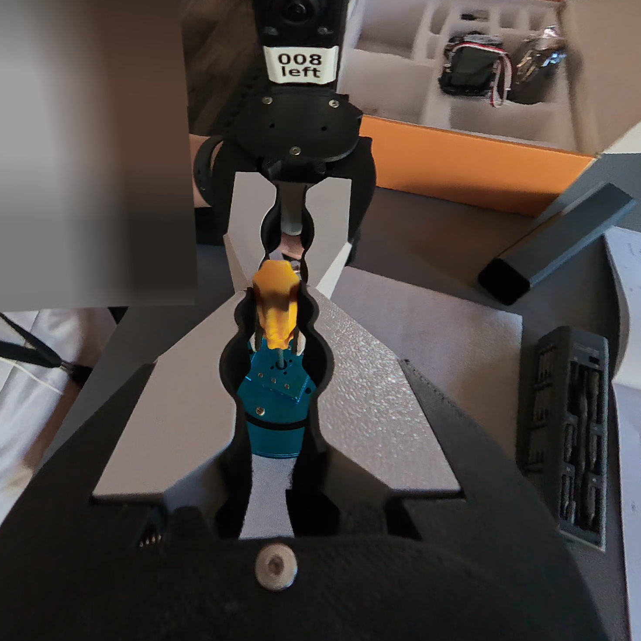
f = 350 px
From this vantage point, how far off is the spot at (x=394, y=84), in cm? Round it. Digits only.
47
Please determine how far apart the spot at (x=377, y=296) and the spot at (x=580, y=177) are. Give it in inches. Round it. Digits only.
13
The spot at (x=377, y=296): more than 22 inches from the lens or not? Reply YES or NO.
NO
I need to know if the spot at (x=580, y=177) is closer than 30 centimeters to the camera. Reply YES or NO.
NO
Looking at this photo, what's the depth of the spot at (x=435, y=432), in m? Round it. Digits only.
0.08
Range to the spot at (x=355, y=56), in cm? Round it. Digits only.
45
